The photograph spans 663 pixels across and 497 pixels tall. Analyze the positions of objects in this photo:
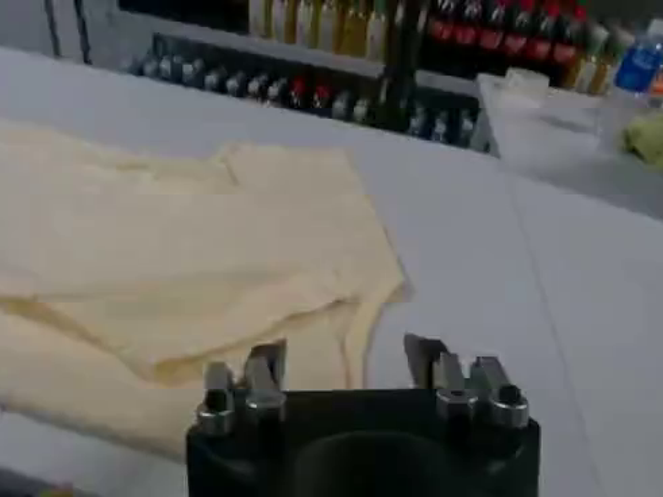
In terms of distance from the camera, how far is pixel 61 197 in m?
0.43

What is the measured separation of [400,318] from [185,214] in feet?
0.75

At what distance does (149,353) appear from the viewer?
29.3 centimetres

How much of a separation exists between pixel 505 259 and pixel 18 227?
0.46m

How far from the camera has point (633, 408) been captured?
1.050 ft

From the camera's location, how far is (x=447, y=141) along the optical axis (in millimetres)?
1468

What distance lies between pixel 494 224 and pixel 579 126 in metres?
0.56

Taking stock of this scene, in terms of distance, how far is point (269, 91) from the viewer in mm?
1475

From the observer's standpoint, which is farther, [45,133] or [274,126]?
[274,126]

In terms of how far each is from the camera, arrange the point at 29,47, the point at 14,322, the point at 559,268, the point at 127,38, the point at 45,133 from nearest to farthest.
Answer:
the point at 14,322
the point at 559,268
the point at 45,133
the point at 127,38
the point at 29,47

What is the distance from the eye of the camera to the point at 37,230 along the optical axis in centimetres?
38.4

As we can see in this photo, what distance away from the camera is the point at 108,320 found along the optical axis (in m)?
0.31

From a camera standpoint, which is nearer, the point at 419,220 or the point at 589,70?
the point at 419,220

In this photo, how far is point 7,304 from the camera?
31.2 cm

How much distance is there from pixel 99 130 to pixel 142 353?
38.2 cm

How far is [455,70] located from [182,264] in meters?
1.21

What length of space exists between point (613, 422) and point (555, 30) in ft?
4.18

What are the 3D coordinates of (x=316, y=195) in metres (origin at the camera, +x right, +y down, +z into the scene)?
(-0.016, -0.059, 0.501)

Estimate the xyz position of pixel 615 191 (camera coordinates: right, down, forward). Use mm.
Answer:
(424, -85, 660)

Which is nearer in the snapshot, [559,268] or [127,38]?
[559,268]

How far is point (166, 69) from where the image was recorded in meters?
1.47

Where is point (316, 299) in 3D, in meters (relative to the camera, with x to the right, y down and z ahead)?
(-0.012, 0.040, 0.354)

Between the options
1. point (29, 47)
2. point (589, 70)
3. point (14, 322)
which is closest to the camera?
point (14, 322)
